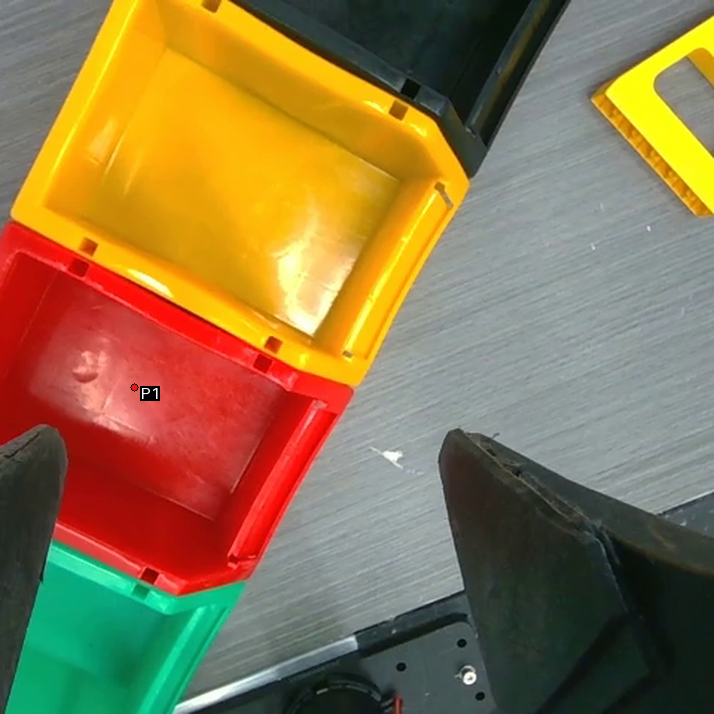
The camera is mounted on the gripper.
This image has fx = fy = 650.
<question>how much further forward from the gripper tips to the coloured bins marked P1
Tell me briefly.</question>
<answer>13.5 centimetres ahead.</answer>
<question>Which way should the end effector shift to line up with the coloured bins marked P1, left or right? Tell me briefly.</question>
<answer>Should be left.</answer>
